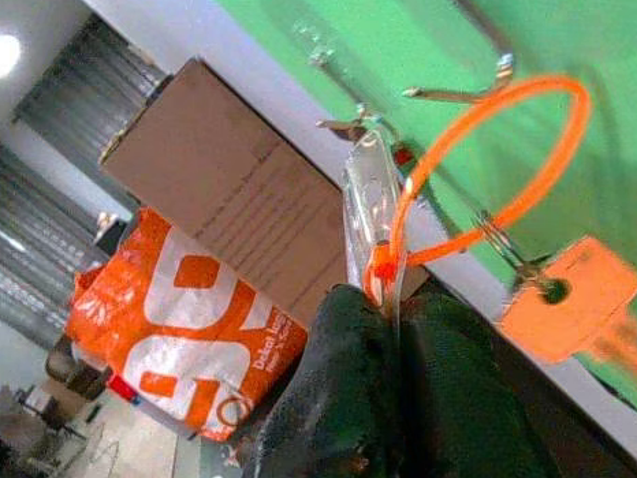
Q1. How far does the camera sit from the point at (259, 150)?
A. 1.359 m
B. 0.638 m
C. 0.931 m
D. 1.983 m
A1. B

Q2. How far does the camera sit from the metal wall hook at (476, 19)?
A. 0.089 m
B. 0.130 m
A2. A

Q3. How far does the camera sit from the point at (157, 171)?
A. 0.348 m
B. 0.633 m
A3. B

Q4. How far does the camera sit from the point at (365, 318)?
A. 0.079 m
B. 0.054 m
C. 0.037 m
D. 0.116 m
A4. A

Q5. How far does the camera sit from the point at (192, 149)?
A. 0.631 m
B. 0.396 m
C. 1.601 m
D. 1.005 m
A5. A

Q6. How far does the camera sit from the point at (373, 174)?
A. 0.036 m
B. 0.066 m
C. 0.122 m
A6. C

